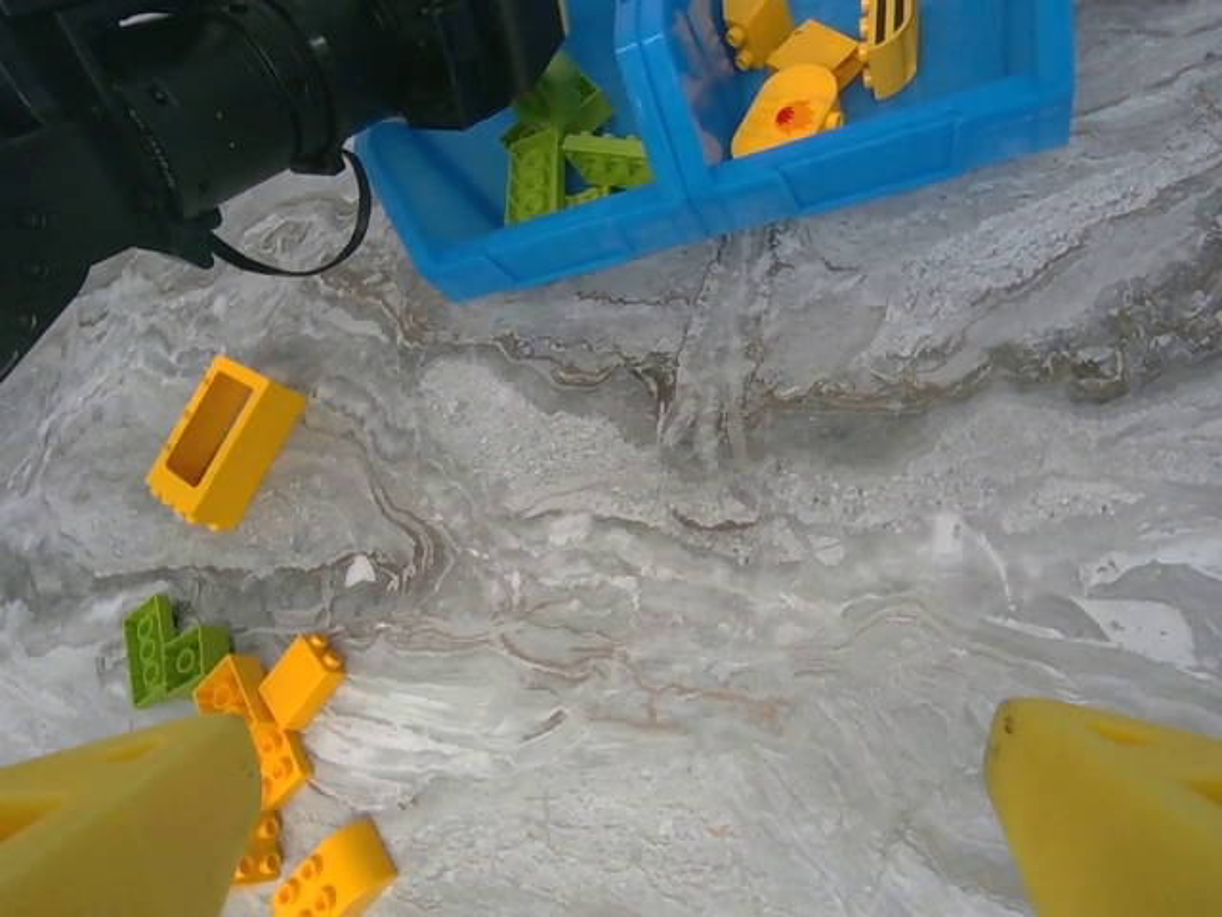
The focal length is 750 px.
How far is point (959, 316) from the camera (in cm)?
31.9
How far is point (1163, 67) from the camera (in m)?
0.32
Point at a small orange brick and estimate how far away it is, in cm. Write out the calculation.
Location: (308, 673)
Opposite edges: (273, 717), (329, 647)
Size in the image = sqrt((329 - 273)**2 + (717 - 647)**2) = 90 px
True size ~ 4.5 cm
Depth = focal length * true size / size in the image = 750 * 4.5 / 90 = 37.5 cm
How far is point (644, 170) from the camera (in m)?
0.40
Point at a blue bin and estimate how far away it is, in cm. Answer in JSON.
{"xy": [986, 100], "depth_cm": 28.6}
